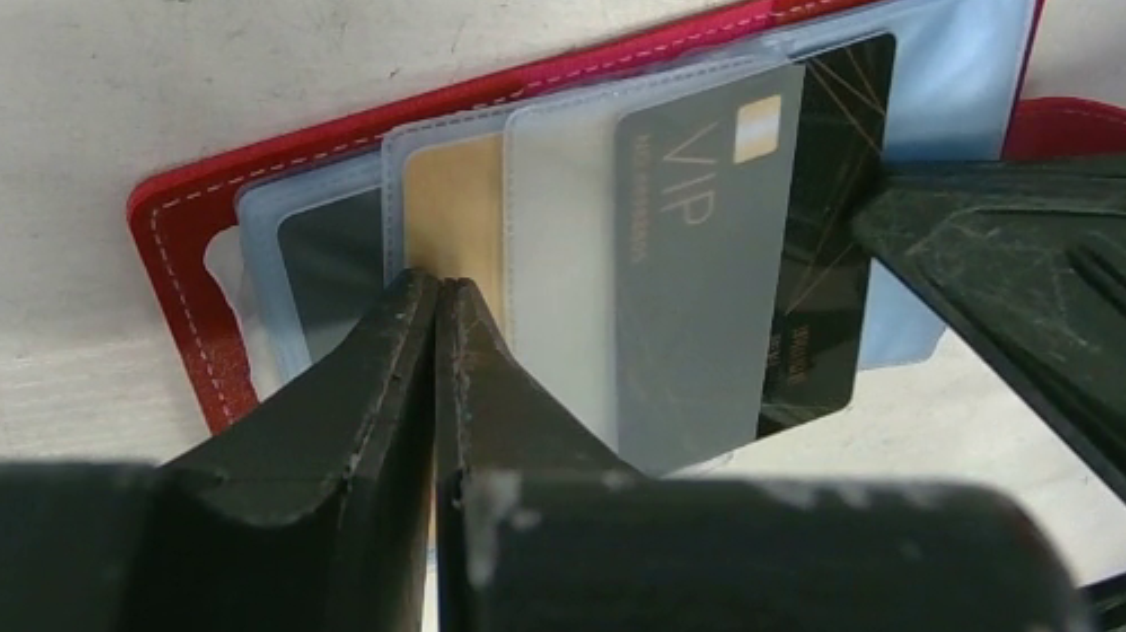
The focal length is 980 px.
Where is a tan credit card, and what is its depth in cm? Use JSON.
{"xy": [450, 174], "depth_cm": 14.4}
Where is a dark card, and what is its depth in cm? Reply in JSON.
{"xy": [849, 73], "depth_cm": 16.2}
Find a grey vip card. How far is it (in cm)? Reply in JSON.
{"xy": [702, 147], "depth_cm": 15.7}
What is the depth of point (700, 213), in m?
0.164
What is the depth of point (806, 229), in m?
0.176
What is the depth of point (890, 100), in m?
0.169
